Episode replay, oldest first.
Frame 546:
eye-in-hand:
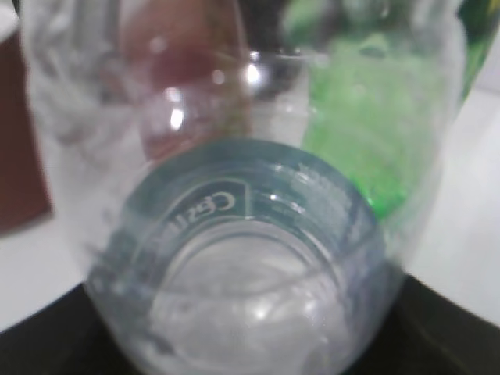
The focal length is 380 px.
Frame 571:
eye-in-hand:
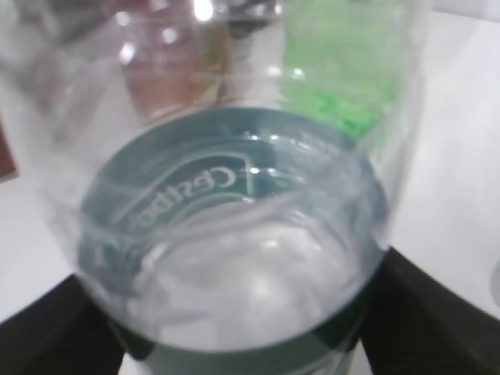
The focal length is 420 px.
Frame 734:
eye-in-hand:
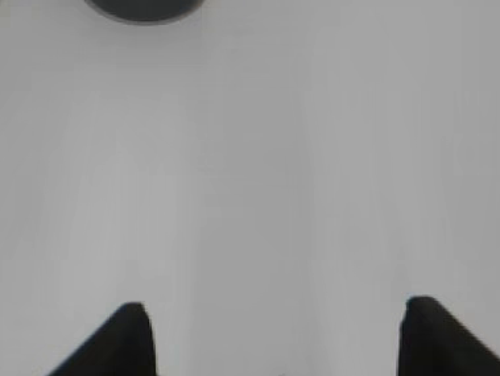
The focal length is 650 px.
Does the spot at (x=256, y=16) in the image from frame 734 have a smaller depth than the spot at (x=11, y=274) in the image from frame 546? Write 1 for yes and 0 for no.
0
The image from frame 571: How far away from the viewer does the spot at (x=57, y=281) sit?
16.0 cm
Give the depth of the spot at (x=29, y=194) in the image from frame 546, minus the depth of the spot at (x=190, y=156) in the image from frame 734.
-19.3 cm
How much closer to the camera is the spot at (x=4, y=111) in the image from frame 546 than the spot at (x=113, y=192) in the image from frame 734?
19.5 cm
